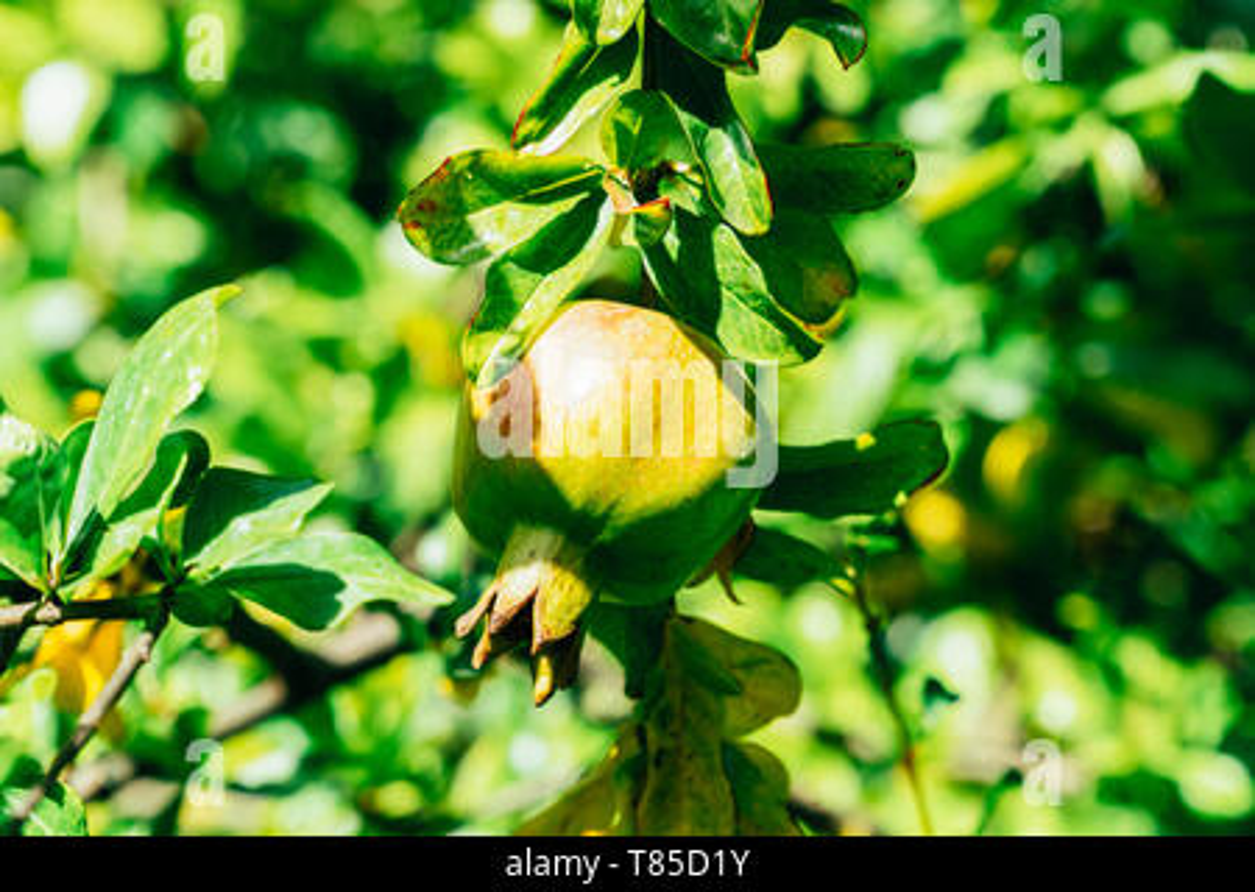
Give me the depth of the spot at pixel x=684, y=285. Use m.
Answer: ~0.433m.
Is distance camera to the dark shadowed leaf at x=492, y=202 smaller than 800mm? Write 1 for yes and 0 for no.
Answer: 1
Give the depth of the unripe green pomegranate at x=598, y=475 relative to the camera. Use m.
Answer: ~0.421m.
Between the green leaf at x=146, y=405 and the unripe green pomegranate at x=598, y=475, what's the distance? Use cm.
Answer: ~10.3cm.
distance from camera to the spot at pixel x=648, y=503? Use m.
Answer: ~0.422m.
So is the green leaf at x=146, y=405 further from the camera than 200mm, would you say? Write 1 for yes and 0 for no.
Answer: 1
